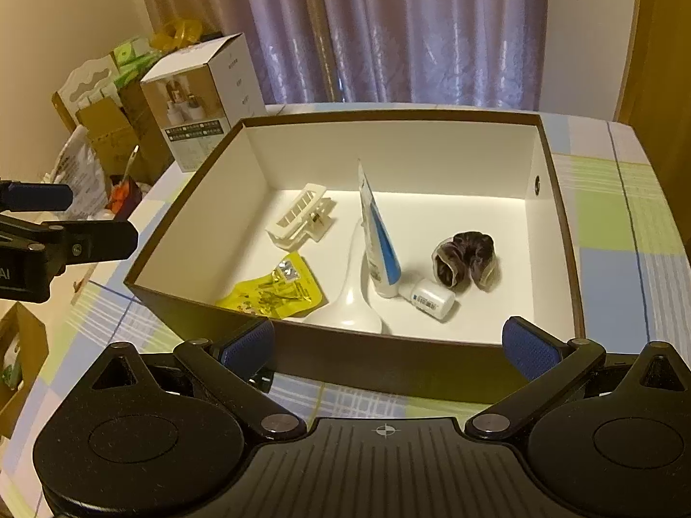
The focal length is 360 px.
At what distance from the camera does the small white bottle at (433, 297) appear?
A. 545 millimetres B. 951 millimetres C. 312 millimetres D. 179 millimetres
C
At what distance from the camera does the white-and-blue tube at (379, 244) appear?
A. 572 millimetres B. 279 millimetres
B
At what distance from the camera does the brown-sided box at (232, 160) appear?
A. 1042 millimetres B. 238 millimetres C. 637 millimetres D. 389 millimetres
D
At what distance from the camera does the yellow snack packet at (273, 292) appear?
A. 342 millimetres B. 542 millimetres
A
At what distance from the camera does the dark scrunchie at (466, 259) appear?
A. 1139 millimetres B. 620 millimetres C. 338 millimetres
C
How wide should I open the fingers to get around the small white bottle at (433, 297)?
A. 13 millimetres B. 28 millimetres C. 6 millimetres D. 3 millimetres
B
